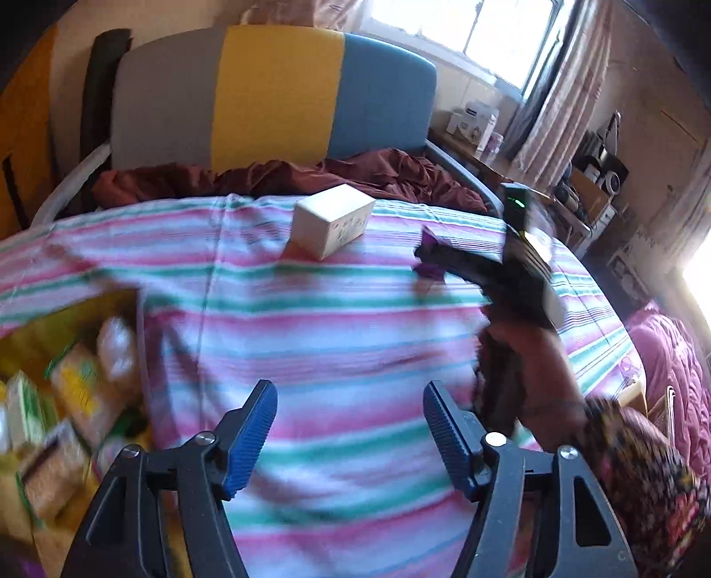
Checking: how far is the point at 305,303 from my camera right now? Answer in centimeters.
Approx. 25.4 centimeters
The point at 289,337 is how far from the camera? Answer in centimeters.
Approx. 22.7 centimeters
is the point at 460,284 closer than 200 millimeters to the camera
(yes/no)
No
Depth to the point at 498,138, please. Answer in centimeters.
Approx. 110.7 centimeters
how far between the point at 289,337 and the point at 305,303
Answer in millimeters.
Approx. 41 millimeters
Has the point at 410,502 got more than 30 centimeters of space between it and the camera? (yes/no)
No
